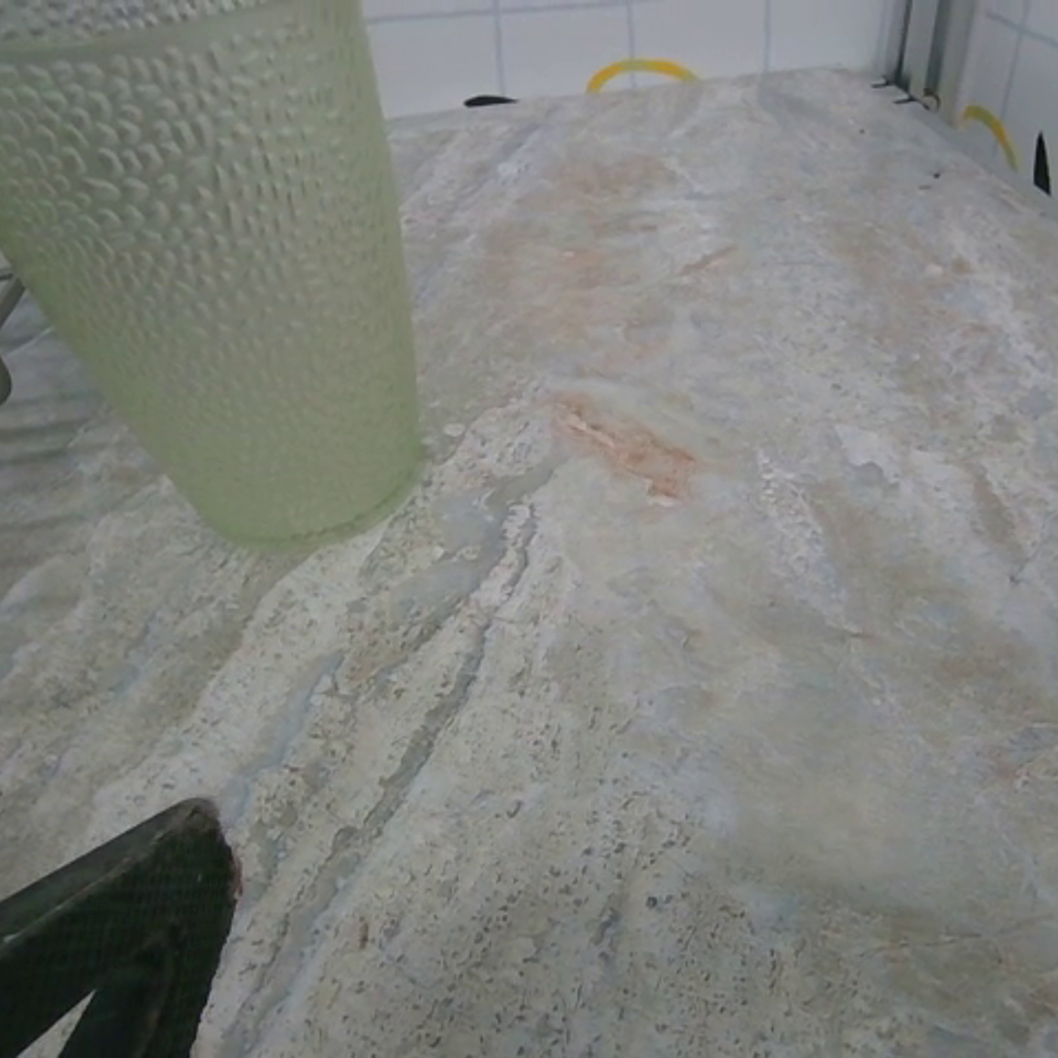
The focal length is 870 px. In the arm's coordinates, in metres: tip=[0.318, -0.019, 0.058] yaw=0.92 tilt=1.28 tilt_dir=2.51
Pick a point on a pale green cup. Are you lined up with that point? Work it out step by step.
Pale green cup: pixel (203, 243)
Going straight down, the gripper lands at: (664, 1011)
Offset right in the image ≈ -0.074 m
Offset up in the image ≈ 0.093 m
Image right, in the arm's axes = (cos(yaw), sin(yaw)) = (cos(0.92), sin(0.92)) = (0.606, 0.796)
Image up, in the arm's axes = (-sin(yaw), cos(yaw)) = (-0.796, 0.606)
Move = offset right · image right + offset up · image up = -0.074 · (0.606, 0.796) + 0.093 · (-0.796, 0.606) = (-0.119, -0.003) m
Goal = tip + move = (0.318, -0.019) + (-0.119, -0.003) = (0.199, -0.022) m
Length of the move = √((-0.119)² + (-0.003)²) = 0.119 m
Lined up (within 0.02 m)? 0.119 ≥ 0.02, so no
